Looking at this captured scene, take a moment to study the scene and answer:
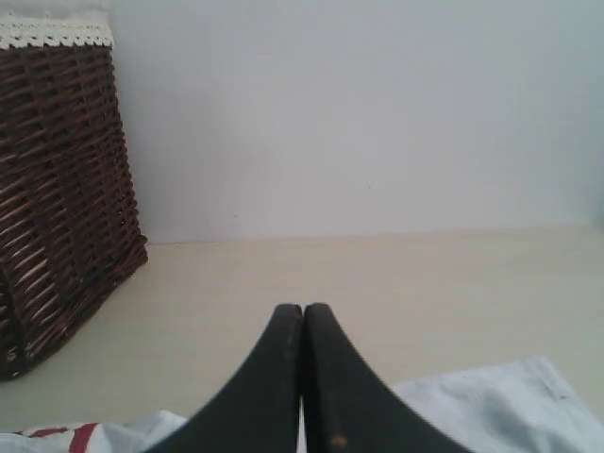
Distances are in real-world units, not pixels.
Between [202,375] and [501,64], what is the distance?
533 mm

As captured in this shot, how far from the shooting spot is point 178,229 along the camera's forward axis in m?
0.744

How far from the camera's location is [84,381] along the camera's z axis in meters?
0.460

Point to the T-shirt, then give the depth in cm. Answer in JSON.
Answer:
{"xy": [491, 401], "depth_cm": 40.3}

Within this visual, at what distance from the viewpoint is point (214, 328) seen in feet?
1.733

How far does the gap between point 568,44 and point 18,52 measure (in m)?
0.639

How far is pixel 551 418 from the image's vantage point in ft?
1.256

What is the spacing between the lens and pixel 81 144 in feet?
1.783

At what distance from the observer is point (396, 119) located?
658 millimetres

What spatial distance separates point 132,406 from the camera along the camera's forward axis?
424mm

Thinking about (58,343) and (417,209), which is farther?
(417,209)

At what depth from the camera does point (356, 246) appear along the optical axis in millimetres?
699

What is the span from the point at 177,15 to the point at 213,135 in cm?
16.3

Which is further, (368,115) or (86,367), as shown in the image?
(368,115)

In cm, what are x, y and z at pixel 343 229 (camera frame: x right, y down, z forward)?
(6.7, 3.4, 73.5)

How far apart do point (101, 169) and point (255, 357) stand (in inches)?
21.96

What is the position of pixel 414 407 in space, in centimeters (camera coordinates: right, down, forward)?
(9.8, 17.1, 40.3)

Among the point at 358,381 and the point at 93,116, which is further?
the point at 93,116
